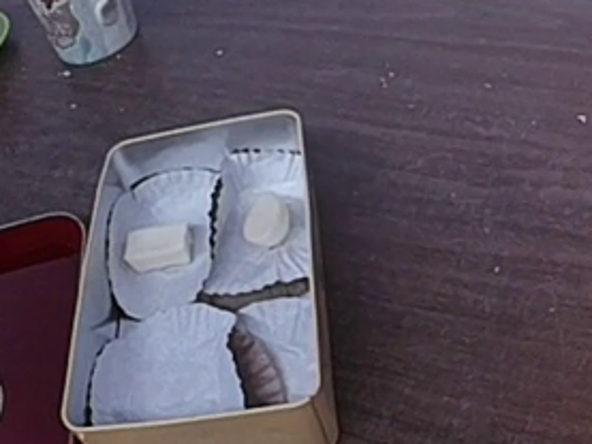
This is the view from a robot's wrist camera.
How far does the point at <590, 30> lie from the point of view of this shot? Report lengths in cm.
Roughly 49.8 cm.

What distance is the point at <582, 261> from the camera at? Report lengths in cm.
Roughly 35.8 cm.

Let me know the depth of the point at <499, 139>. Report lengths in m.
Roughly 0.433 m.

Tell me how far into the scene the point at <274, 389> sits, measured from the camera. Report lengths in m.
Roughly 0.336 m.

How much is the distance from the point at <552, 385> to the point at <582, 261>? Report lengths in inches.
Roughly 3.1 in.

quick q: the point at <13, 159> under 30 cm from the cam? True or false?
False.

